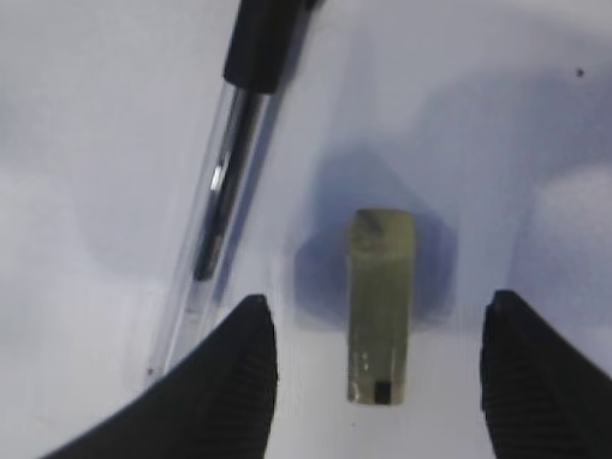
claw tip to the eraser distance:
0.5 inches.
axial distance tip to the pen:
0.4 inches.
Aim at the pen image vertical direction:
Up.
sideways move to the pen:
1.0 inches to the left.
